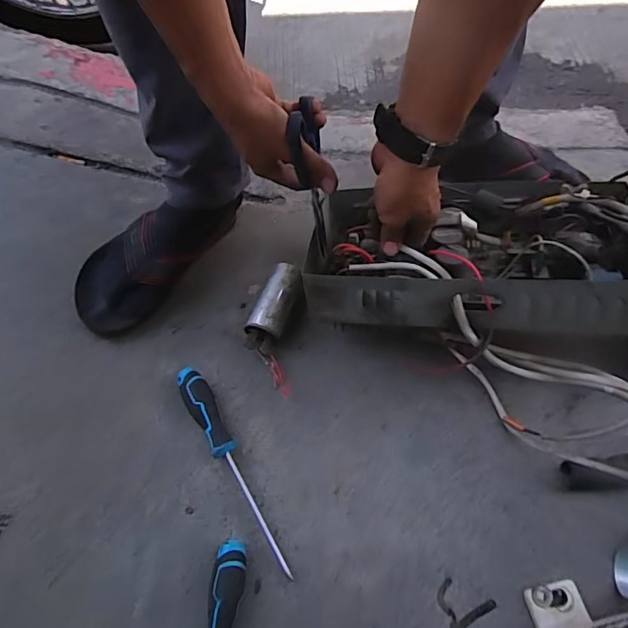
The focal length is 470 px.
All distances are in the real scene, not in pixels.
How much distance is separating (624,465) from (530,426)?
96 millimetres

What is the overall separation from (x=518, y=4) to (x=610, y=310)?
286 millimetres

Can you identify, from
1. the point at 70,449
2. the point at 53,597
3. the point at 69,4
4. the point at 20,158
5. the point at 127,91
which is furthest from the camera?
the point at 69,4

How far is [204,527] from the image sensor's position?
507mm

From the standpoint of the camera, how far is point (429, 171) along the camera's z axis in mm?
418

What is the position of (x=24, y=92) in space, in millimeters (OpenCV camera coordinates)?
(-430, -329, 692)

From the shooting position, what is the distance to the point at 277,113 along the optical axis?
1.394ft

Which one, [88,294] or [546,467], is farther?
[88,294]

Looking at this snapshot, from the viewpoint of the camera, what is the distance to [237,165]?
588 millimetres

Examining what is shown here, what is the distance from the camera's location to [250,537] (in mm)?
500

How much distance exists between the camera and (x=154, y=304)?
585 mm

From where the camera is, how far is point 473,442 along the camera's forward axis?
0.534m

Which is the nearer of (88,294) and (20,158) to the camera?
(88,294)

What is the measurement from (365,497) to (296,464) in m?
0.084

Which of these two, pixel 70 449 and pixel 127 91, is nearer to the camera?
pixel 70 449

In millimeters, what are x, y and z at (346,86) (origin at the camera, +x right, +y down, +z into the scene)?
(70, -489, 1002)

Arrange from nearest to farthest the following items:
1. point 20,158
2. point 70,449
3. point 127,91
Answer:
point 70,449
point 20,158
point 127,91

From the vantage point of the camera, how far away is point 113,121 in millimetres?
712

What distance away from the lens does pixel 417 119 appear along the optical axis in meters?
0.386

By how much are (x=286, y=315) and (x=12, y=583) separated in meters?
0.394

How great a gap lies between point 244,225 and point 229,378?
237mm

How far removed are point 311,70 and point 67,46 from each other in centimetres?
49.5

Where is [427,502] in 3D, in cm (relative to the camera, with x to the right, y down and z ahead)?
(12.3, 20.5, 50.9)
